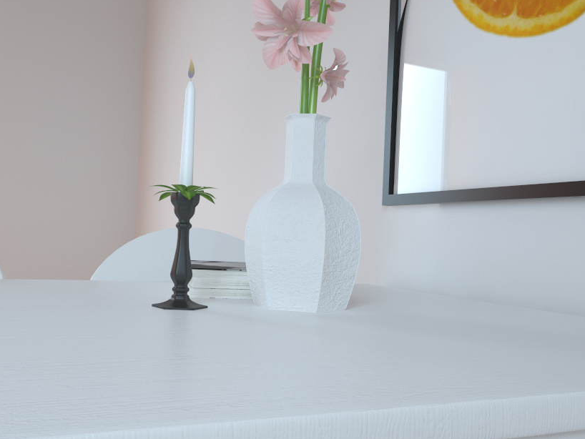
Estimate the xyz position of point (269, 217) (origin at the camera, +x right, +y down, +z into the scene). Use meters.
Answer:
(-0.03, 0.00, 0.75)

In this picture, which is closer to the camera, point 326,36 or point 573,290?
point 326,36

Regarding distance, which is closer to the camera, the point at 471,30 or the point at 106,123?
the point at 471,30

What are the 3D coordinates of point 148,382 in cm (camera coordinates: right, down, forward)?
(-8, 9, 36)

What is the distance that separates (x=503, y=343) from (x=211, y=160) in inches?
71.3

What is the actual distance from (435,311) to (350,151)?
678 millimetres

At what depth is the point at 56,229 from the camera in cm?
314

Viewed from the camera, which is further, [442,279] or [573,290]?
[442,279]

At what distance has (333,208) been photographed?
0.76 m

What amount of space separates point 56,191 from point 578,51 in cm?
275

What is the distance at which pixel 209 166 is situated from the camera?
7.56ft

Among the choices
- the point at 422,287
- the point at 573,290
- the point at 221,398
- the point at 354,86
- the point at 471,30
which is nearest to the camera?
the point at 221,398

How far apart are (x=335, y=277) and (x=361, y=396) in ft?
1.34

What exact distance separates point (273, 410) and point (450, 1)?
1012 millimetres

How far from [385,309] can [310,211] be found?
0.18 meters

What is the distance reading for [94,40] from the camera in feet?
10.6

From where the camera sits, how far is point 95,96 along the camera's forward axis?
324 cm

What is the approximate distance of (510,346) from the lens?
56 cm

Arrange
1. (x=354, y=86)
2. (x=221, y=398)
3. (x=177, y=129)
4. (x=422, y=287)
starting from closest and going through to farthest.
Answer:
(x=221, y=398) → (x=422, y=287) → (x=354, y=86) → (x=177, y=129)

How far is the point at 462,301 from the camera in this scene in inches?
39.3

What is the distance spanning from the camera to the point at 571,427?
1.28ft

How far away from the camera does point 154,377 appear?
371 mm

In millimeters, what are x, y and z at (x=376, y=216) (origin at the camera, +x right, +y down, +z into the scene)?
(176, -5, 1342)
